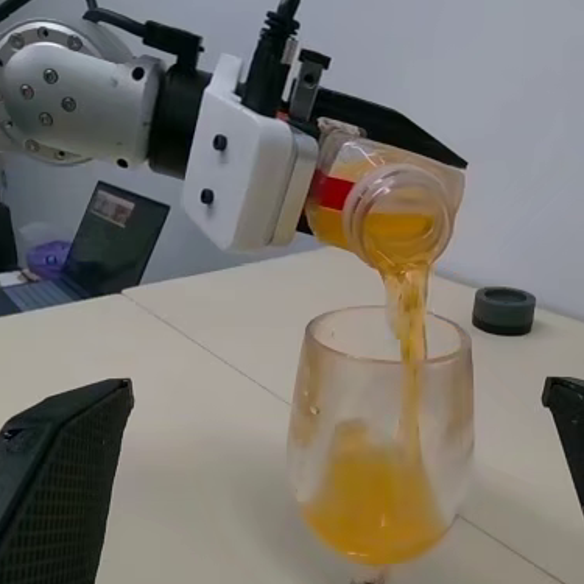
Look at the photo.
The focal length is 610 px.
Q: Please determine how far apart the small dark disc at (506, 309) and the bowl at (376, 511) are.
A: 48.3 centimeters
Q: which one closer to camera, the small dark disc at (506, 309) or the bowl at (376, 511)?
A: the bowl
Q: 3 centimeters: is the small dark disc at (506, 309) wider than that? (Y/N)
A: Y
